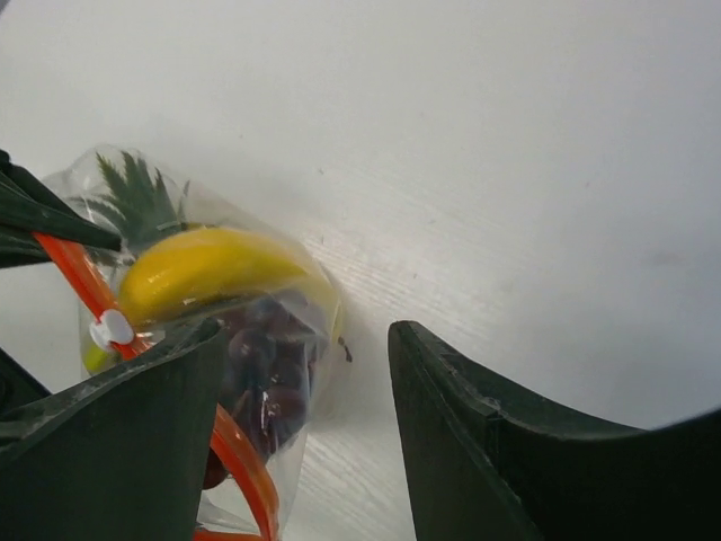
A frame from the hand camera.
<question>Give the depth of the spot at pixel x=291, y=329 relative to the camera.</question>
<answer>approx. 0.24 m</answer>
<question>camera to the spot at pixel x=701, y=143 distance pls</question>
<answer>approx. 0.37 m</answer>
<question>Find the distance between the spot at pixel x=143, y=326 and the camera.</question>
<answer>approx. 0.20 m</answer>
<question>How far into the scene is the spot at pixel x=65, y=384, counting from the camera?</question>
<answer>approx. 0.43 m</answer>
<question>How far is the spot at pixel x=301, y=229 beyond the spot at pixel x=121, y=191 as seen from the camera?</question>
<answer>approx. 0.19 m</answer>
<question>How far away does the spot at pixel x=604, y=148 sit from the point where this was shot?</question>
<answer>approx. 0.39 m</answer>
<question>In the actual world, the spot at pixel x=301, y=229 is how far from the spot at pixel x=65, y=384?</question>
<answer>approx. 0.27 m</answer>
